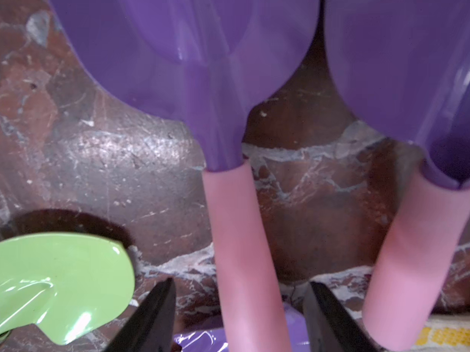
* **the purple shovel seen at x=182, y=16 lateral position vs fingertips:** 1.8 cm to the left
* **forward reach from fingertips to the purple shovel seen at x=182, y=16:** 2.3 cm
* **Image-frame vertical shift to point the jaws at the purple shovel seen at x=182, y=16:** Up
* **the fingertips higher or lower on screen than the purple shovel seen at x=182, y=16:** Lower
